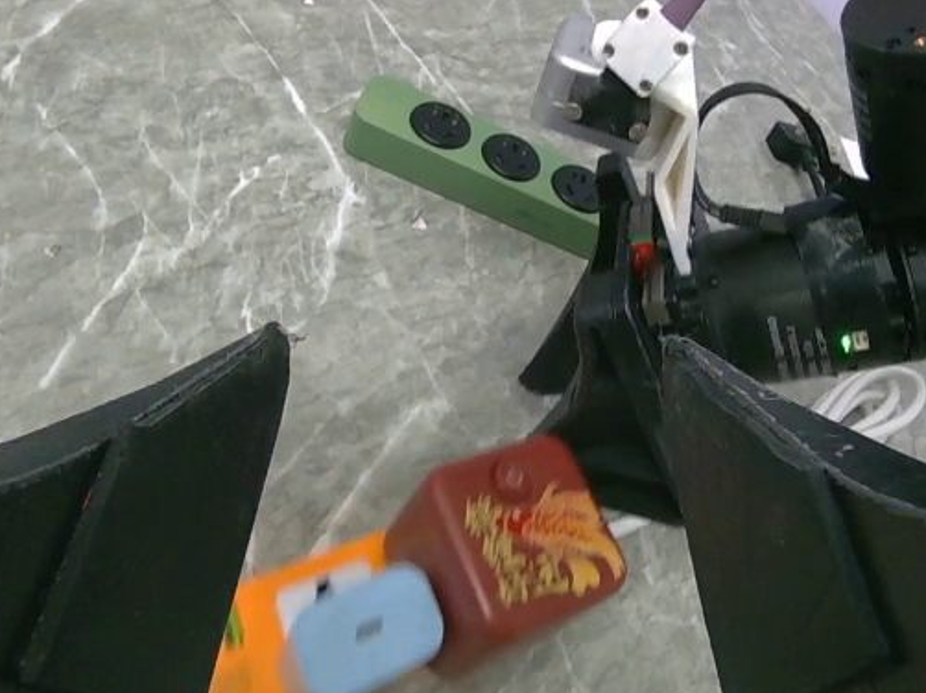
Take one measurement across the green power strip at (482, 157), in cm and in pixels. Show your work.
Physical size ≈ 5.5 cm
Edges: (461, 206), (498, 123)
Size in the image = √((498 - 461)² + (206 - 123)²) = 91 px
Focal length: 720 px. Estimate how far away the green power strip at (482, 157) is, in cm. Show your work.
Distance from the camera = focal length × physical size / size in the image = 720 × 5.5 / 91 = 43.5 cm
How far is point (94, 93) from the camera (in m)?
0.38
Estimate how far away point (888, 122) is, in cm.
18.8
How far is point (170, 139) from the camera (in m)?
0.38
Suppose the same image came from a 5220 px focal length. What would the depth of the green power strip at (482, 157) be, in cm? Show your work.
Distance from the camera = focal length × physical size / size in the image = 5220 × 5.5 / 91 = 315.5 cm
